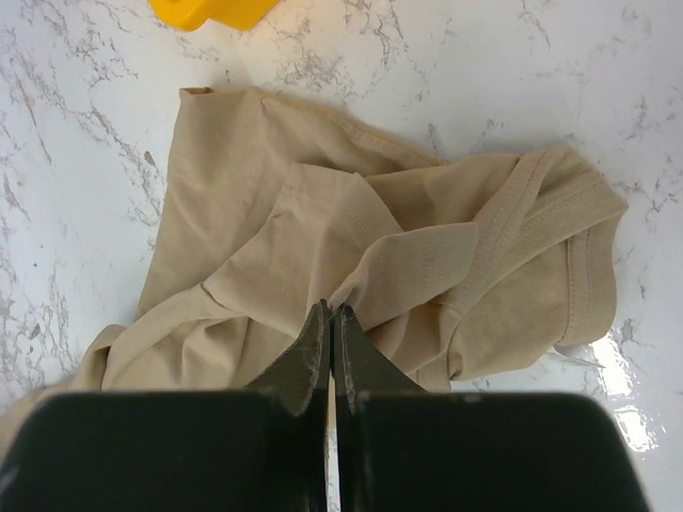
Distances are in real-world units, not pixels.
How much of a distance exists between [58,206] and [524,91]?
1.262 feet

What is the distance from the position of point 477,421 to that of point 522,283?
0.20 metres

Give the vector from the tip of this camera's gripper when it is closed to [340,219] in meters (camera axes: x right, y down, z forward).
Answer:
(0.003, -0.039, 0.050)

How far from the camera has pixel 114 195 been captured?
0.34 metres

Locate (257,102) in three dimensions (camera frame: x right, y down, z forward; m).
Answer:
(-0.053, -0.099, 0.268)

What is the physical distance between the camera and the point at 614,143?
0.657ft

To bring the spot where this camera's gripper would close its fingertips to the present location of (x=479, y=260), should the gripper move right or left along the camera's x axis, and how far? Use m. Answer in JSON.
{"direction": "right", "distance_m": 0.067}

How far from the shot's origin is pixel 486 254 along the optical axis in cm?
19.2

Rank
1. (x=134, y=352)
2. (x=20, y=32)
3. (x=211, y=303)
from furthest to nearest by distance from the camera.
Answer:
(x=20, y=32), (x=134, y=352), (x=211, y=303)

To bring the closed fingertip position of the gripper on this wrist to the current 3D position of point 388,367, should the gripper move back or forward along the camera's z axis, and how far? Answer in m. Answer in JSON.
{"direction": "back", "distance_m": 0.059}

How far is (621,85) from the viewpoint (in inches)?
7.71

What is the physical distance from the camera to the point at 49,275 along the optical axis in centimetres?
39.1

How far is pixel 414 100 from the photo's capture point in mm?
235

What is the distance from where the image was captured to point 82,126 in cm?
34.4

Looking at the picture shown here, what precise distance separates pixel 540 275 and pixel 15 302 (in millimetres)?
482

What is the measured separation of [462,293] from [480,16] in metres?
0.14

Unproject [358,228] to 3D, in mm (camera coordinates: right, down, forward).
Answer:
(9, -13, 197)

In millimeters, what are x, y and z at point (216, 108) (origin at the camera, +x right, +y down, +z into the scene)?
(-80, -96, 269)

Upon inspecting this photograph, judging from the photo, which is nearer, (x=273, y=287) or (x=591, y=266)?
(x=591, y=266)

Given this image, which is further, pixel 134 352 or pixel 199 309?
pixel 134 352

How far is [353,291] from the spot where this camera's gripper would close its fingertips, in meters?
0.01

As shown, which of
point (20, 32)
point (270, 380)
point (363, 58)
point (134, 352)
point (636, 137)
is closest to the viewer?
point (270, 380)

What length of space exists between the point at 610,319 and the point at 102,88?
0.38 m

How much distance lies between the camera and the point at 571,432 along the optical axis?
0.03 metres

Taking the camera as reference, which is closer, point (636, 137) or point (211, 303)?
point (636, 137)

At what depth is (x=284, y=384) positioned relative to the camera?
80 millimetres

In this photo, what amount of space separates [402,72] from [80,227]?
30.3cm
